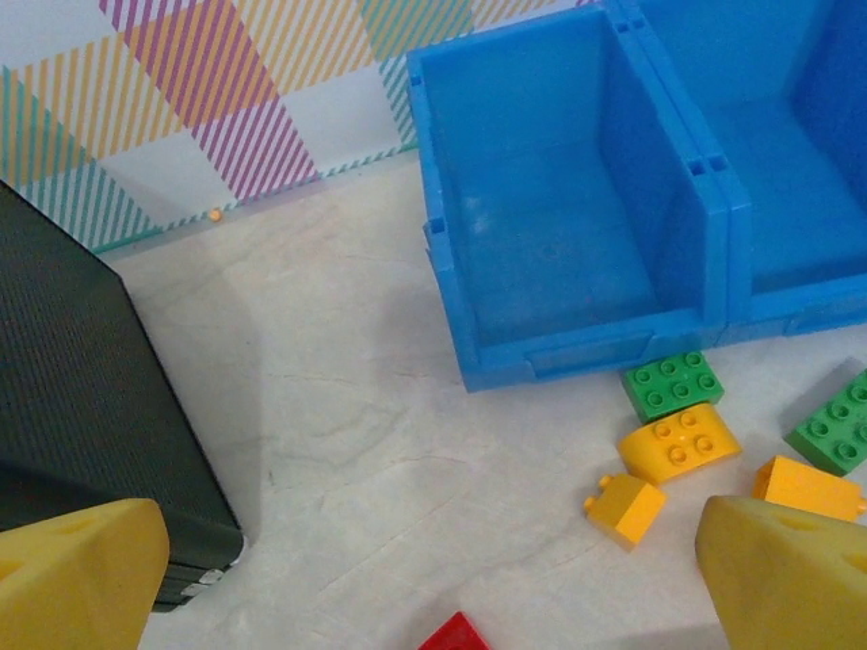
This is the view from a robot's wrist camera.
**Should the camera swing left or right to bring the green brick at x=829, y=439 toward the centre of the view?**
Right

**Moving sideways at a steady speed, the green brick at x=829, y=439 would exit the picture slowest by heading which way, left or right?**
Left

